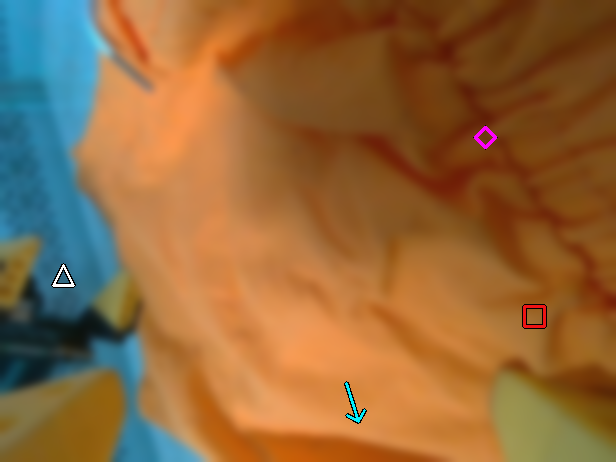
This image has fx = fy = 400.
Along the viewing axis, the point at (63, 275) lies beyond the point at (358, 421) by 52 centimeters.
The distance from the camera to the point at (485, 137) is 9 centimeters.
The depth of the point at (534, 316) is 8 centimeters.
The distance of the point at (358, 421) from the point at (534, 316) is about 8 centimeters.
